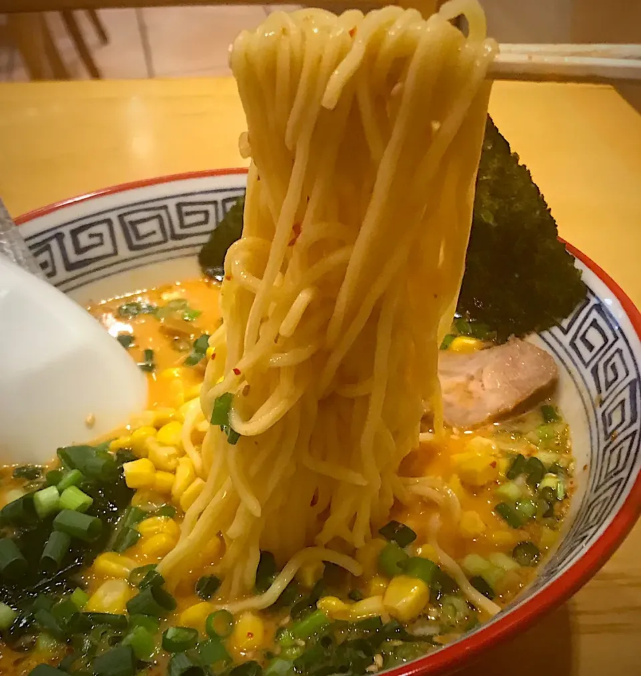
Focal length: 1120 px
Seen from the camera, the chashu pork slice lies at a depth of 36 cm.
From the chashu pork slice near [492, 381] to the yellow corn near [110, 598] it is 14 cm.
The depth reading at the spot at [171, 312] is 41 cm.
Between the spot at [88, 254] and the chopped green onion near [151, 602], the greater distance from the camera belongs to the spot at [88, 254].
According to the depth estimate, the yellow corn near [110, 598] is 30 cm from the camera.
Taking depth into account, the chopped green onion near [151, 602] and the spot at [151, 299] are 14 cm apart.
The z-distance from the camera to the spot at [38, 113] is 53 cm.
